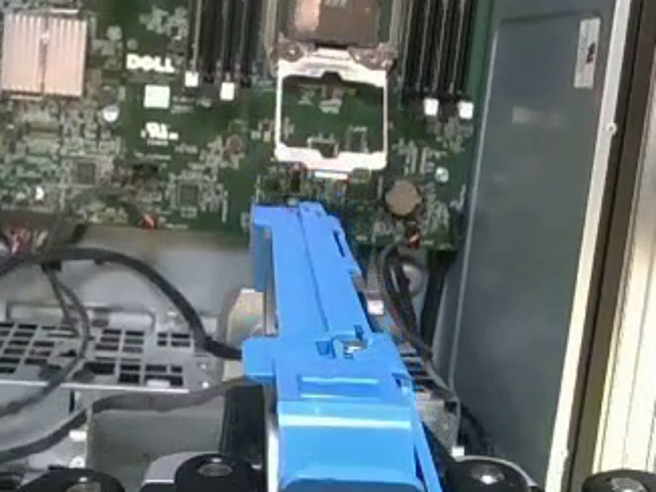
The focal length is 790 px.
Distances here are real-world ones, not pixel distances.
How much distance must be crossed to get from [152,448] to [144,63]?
20.2 cm

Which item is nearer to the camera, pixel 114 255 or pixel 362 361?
pixel 362 361

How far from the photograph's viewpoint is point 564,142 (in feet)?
1.202

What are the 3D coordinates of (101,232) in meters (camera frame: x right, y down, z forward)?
(-0.131, -0.008, 0.448)

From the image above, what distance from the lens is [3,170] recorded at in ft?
1.381

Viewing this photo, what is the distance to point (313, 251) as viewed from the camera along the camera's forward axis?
18.5cm

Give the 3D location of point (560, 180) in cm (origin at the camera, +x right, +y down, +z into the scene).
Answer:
(10.4, -3.0, 36.4)

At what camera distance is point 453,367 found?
49.4 cm

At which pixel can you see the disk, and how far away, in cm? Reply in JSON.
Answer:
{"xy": [317, 325], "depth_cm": 14.4}

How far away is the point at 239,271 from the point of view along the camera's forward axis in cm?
46.9

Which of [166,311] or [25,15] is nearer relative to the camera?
[25,15]

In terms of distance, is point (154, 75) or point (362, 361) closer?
point (362, 361)

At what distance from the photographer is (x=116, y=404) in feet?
1.195

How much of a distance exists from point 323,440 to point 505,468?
25 millimetres

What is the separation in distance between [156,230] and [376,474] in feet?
1.216

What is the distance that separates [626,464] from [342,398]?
510 millimetres

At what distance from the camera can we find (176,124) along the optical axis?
0.434 meters

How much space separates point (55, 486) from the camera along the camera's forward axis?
98 mm
